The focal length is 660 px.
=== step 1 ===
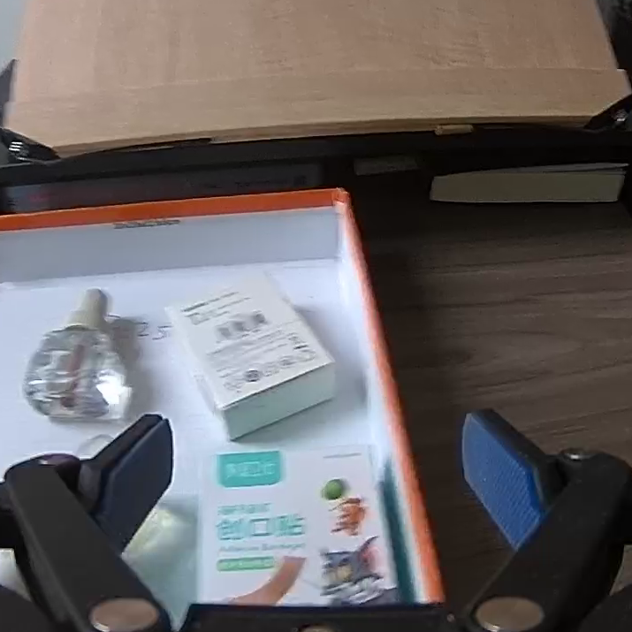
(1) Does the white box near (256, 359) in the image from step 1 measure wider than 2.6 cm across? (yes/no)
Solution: Yes
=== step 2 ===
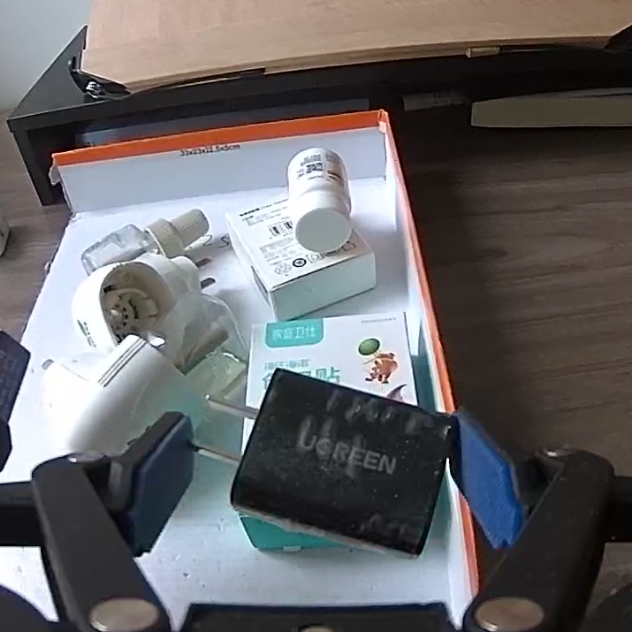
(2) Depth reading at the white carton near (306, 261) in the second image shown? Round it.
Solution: Its depth is about 33 cm.
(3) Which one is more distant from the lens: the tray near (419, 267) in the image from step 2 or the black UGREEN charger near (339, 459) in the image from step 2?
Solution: The tray, it's more distant.
